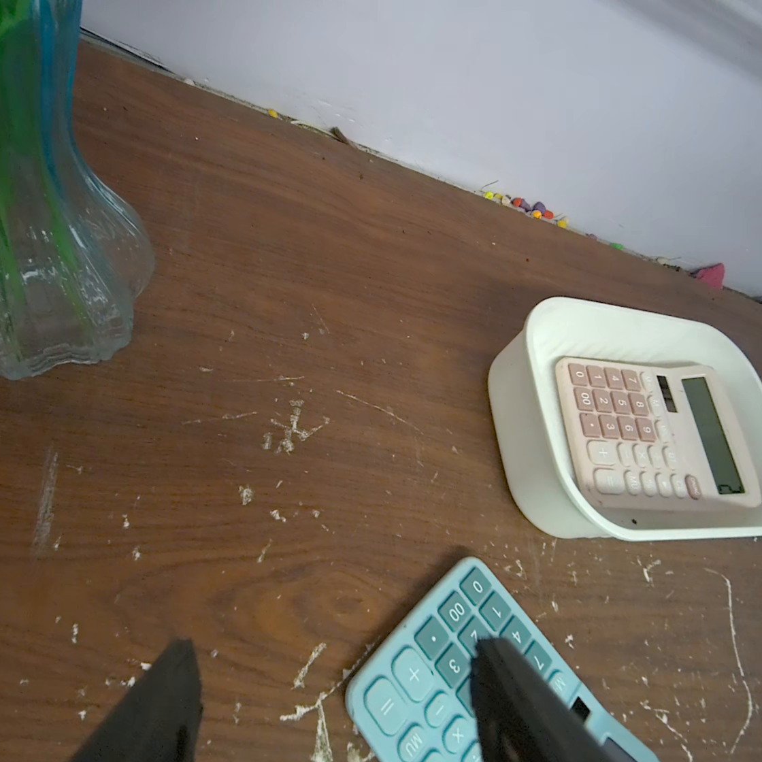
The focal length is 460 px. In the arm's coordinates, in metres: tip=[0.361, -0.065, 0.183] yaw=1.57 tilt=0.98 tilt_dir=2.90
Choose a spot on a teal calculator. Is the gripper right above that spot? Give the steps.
Teal calculator: pixel (410, 690)
Going straight down, the gripper lands at: (220, 657)
Gap right in the picture ~ 0.099 m
Gap up in the picture ~ -0.015 m
Picture right, in the arm's axes = (cos(yaw), sin(yaw)) = (cos(1.57), sin(1.57)) = (0.001, 1.000)
Picture up, in the arm's axes = (-sin(yaw), cos(yaw)) = (-1.000, 0.001)
Move = gap right * picture right + gap up * picture up = 0.099 * (0.001, 1.000) + (-0.015) * (-1.000, 0.001) = (0.015, 0.099) m
Goal = tip + move = (0.361, -0.065) + (0.015, 0.099) = (0.376, 0.034) m
Distance to move = sqrt(0.015**2 + 0.099**2) = 0.100 m
Lined up (within 0.02 m)? 0.100 >= 0.02, so no
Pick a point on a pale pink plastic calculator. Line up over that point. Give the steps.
Pale pink plastic calculator: pixel (655, 435)
Going straight down, the gripper lands at: (220, 657)
Gap right in the picture ~ 0.323 m
Gap up in the picture ~ 0.147 m
Picture right, in the arm's axes = (cos(yaw), sin(yaw)) = (cos(1.57), sin(1.57)) = (0.001, 1.000)
Picture up, in the arm's axes = (-sin(yaw), cos(yaw)) = (-1.000, 0.001)
Move = gap right * picture right + gap up * picture up = 0.323 * (0.001, 1.000) + 0.147 * (-1.000, 0.001) = (-0.147, 0.323) m
Goal = tip + move = (0.361, -0.065) + (-0.147, 0.323) = (0.214, 0.258) m
Distance to move = sqrt((-0.147)**2 + 0.323**2) = 0.355 m
Lined up before the move (within 0.02 m)? 0.355 >= 0.02, so no
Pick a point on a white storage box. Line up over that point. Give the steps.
White storage box: pixel (573, 327)
Going straight down, the gripper lands at: (220, 657)
Gap right in the picture ~ 0.243 m
Gap up in the picture ~ 0.214 m
Picture right, in the arm's axes = (cos(yaw), sin(yaw)) = (cos(1.57), sin(1.57)) = (0.001, 1.000)
Picture up, in the arm's axes = (-sin(yaw), cos(yaw)) = (-1.000, 0.001)
Move = gap right * picture right + gap up * picture up = 0.243 * (0.001, 1.000) + 0.214 * (-1.000, 0.001) = (-0.214, 0.243) m
Goal = tip + move = (0.361, -0.065) + (-0.214, 0.243) = (0.147, 0.178) m
Distance to move = sqrt((-0.214)**2 + 0.243**2) = 0.324 m
Lined up before the move (within 0.02 m)? 0.324 >= 0.02, so no
